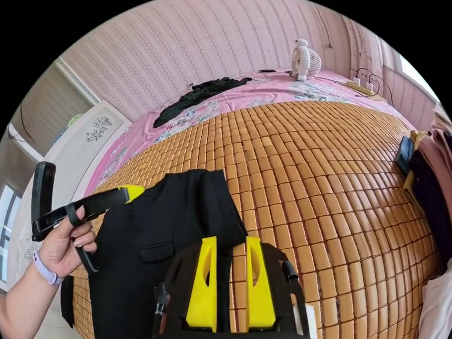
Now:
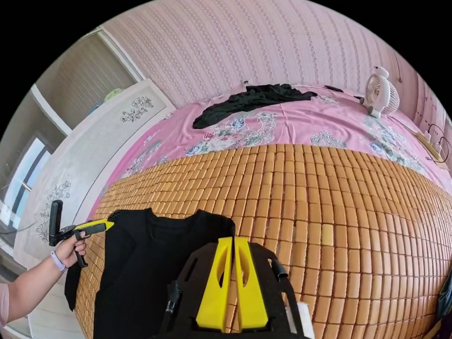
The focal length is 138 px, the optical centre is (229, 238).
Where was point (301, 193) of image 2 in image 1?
[243, 130]
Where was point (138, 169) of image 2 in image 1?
[112, 173]
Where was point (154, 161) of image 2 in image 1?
[126, 160]
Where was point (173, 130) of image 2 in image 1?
[136, 136]
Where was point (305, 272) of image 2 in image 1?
[258, 162]
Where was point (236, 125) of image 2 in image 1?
[189, 115]
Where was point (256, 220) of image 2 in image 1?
[216, 151]
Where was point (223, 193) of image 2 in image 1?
[189, 149]
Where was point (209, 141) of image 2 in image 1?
[171, 129]
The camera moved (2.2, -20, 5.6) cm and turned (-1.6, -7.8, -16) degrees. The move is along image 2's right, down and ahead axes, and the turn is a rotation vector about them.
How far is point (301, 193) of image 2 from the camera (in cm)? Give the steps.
Match in image 1: (243, 130)
Lens distortion: too large to triangulate
Depth by eye ≈ 25.3 cm
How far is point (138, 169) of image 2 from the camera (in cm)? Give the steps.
Match in image 1: (112, 173)
Lens distortion: too large to triangulate
Depth by eye ≈ 63.1 cm
